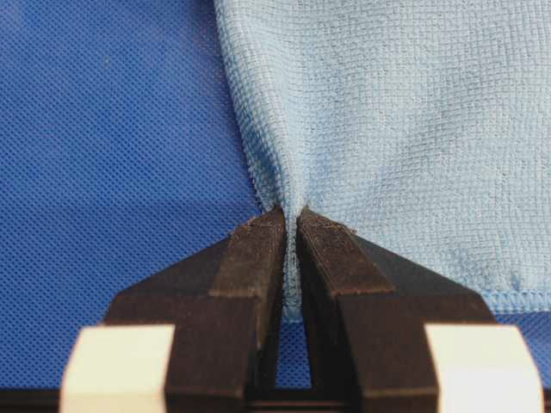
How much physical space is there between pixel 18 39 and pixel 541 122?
15.9 centimetres

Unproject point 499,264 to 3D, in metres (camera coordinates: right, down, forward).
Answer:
(0.069, 0.018, 0.162)

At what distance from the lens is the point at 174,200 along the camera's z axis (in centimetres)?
15.4

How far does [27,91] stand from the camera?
0.522 feet

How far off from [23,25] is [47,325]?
3.45 inches

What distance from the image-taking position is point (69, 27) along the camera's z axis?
159mm

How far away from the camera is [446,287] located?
0.087 m

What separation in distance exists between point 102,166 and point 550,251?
0.442 ft

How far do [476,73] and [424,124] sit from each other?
22 millimetres

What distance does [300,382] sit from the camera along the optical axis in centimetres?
16.4

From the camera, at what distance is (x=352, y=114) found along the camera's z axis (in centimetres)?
16.7

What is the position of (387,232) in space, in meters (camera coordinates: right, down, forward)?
(0.037, 0.009, 0.165)

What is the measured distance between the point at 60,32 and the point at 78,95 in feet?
0.065

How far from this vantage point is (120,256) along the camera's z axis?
0.154 meters

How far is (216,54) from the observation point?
158mm

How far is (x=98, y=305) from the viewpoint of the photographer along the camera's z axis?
0.511ft

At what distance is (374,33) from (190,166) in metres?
0.070

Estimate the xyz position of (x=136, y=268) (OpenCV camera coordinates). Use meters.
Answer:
(-0.037, 0.019, 0.158)
